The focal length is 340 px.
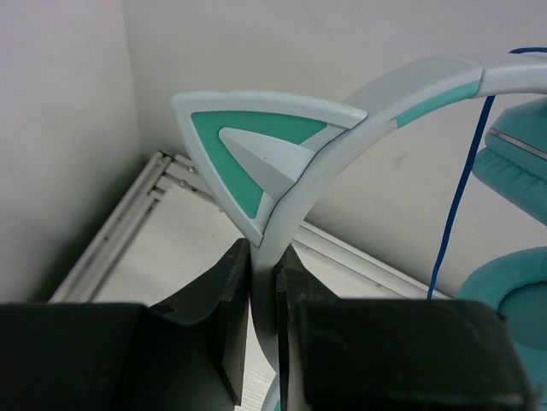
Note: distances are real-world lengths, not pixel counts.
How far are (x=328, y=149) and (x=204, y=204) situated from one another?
18.25 inches

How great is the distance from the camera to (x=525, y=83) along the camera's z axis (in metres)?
0.089

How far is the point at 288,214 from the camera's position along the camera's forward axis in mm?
106

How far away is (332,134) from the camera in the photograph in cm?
9.6

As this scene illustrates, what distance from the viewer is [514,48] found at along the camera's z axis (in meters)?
0.271

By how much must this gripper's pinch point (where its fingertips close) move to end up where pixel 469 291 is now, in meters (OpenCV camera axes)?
(0.107, 0.026, 0.023)

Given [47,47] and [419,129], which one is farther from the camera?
[419,129]

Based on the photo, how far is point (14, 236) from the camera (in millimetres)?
391

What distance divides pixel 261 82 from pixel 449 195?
11.20 inches

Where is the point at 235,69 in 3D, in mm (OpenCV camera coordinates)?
(-48, -168, 399)

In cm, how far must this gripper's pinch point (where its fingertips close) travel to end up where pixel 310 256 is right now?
42.6

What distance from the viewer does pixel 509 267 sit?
0.165 meters

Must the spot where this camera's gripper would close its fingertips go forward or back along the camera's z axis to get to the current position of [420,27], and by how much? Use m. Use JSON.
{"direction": "forward", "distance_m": 0.136}

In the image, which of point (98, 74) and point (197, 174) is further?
point (197, 174)

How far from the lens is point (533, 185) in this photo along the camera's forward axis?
11.3 cm

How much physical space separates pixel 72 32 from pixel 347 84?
0.918ft

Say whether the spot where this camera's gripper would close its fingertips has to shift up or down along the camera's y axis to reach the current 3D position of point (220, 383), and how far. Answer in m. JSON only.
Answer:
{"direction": "down", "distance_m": 0.023}

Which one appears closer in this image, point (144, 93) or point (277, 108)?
point (277, 108)

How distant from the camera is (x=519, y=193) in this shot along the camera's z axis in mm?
117

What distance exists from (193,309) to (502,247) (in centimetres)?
54.3

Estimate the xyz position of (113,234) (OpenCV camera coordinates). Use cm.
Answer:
(-24.7, 3.7, 50.5)

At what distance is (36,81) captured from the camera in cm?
30.8

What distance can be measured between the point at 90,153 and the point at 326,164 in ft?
1.525

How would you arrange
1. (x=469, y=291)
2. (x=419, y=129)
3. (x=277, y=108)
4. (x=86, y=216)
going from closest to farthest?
(x=277, y=108), (x=469, y=291), (x=419, y=129), (x=86, y=216)

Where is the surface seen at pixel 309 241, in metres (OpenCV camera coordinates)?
(0.060, 0.056, 0.590)

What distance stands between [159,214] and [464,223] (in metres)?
0.453

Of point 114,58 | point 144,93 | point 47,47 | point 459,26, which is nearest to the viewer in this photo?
point 459,26
